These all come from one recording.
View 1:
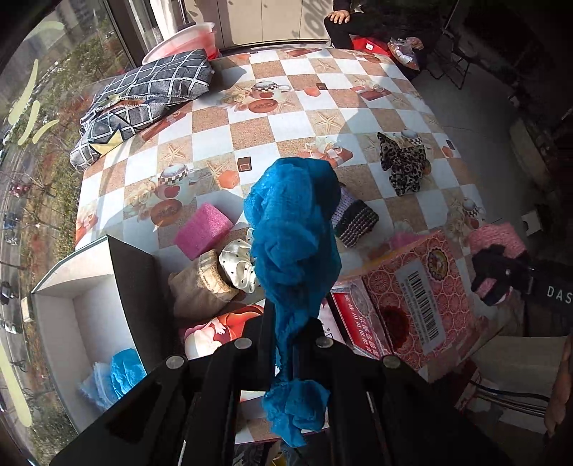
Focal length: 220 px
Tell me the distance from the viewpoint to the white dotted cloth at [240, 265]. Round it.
About 9 in.

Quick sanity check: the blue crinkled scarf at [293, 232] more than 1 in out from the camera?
yes

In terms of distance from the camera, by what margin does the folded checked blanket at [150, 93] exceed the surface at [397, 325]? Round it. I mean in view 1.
The gap is 6 in.

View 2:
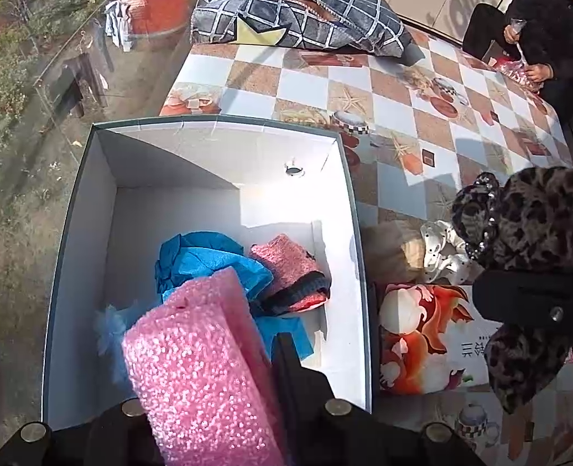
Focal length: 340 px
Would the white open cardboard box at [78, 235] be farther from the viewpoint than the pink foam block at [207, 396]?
yes

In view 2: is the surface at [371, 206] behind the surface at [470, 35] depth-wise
no

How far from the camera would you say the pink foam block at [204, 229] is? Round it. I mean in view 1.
Approximately 10 in.

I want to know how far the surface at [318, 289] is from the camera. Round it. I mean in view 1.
The camera is 4 in from the surface at [318, 289].

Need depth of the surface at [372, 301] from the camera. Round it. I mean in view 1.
It's about 5 in away.

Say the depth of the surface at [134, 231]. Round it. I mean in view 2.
It's 12 in away.

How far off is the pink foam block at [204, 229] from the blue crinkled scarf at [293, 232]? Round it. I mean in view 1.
Somewhere around 8 in.

